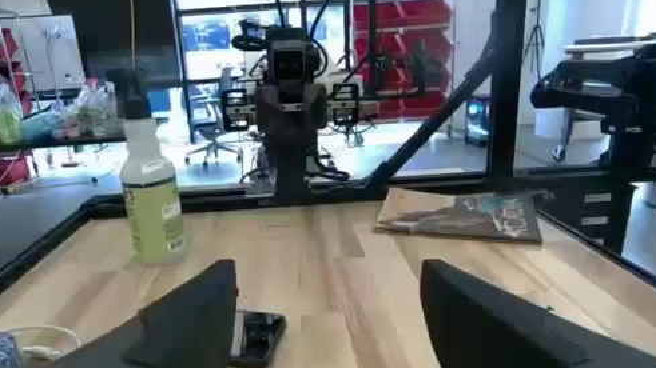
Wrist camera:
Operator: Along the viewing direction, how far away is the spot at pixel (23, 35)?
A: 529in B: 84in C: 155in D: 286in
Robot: C
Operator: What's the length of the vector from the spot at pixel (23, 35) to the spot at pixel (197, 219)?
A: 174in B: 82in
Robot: A
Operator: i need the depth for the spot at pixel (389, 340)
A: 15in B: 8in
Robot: A
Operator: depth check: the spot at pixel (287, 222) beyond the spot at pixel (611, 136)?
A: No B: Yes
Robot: A
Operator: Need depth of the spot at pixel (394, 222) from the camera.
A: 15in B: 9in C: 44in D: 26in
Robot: D
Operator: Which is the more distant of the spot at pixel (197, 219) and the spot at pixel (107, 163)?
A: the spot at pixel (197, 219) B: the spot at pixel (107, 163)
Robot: B
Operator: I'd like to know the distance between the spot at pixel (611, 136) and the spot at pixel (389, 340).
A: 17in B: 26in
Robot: B
